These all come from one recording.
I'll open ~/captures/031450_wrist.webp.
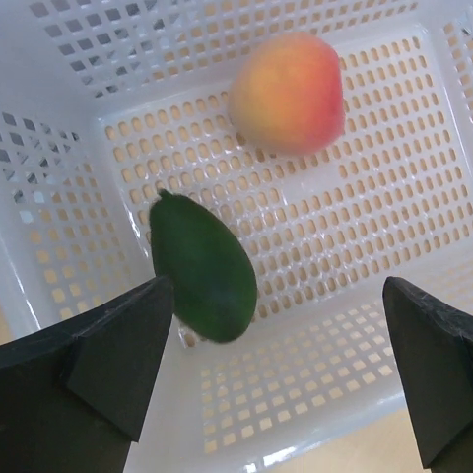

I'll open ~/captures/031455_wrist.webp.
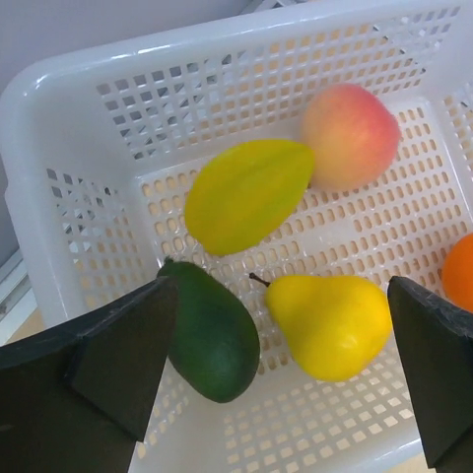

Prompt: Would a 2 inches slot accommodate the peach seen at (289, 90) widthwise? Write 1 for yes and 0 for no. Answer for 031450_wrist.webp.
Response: 0

